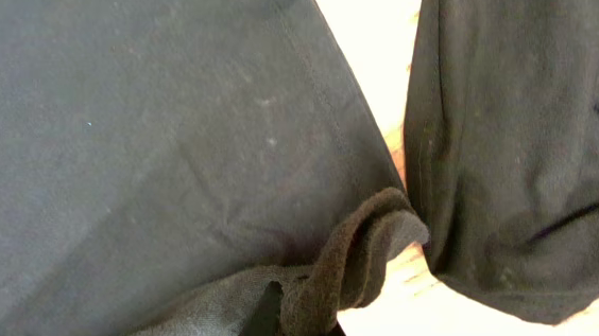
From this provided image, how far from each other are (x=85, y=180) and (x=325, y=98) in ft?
0.554

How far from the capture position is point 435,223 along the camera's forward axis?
175mm

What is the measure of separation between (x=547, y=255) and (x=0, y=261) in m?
0.350

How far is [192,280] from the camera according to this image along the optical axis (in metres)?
0.219

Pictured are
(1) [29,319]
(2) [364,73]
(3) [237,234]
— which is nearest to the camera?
(2) [364,73]

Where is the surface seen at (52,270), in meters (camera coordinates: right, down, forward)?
(-0.177, 0.074, 0.240)

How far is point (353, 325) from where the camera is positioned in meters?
0.203

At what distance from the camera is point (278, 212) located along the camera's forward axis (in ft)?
0.670

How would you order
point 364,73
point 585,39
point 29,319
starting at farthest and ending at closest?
point 29,319
point 364,73
point 585,39

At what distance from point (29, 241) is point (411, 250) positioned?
10.32 inches

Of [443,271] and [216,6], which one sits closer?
[443,271]

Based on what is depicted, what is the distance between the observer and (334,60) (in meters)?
0.191

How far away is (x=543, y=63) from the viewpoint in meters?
0.155

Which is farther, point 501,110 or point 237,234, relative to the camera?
point 237,234

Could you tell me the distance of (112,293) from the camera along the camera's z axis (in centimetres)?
23.2

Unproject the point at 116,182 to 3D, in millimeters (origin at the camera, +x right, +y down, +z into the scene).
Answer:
(-121, 10, 223)

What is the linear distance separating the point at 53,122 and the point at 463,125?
9.97 inches

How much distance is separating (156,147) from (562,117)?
21.6 centimetres

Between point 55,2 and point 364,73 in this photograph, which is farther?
point 55,2

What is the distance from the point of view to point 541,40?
0.154 metres

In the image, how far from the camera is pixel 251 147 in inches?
8.04

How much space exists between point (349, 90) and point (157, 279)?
0.171m

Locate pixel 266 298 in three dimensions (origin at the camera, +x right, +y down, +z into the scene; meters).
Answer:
(-0.008, 0.030, 0.079)
